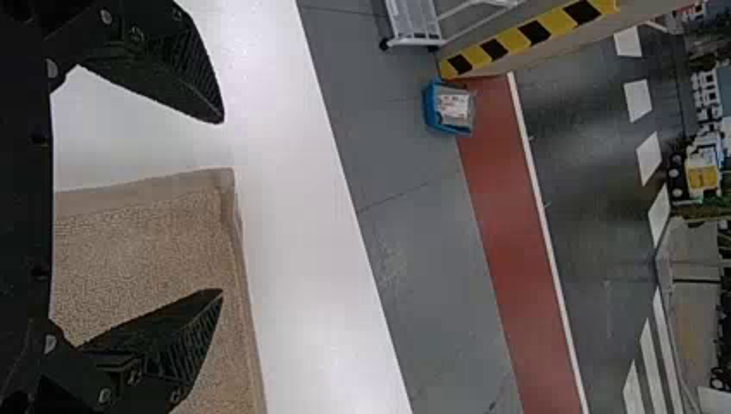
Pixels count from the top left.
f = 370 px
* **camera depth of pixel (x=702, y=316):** 7.19 m
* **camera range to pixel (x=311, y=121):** 0.35 m
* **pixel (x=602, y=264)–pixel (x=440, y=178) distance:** 2.65 m
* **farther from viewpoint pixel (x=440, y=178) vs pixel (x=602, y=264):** pixel (x=602, y=264)
